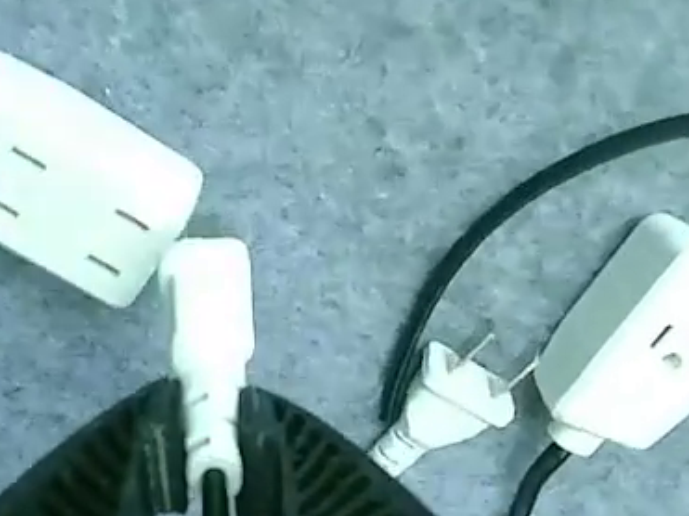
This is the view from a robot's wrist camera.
Say the depth of the long outlet block near x=54, y=203.
Roughly 156 mm.

Please report the distance between the lens and the square outlet near x=663, y=333.
It's about 176 mm away.

Which has more distance from the camera: the white two-prong plug near x=208, y=325 or the surface at x=400, y=218?
My answer is the surface at x=400, y=218.

I need to know: is the surface at x=350, y=435 nearer the camera than the surface at x=23, y=10 is? Reply YES or NO.
NO

How far is the surface at x=509, y=58 from me, looking through this camera?
About 167 mm from the camera.

Tell me the distance between the camera and the surface at x=305, y=82.
I'd estimate 166 mm.

How far from the camera would you say the surface at x=26, y=279 is?
The camera is 183 mm from the surface at x=26, y=279.

In this picture, how far from the camera is the surface at x=630, y=489?
Estimated at 229 mm.

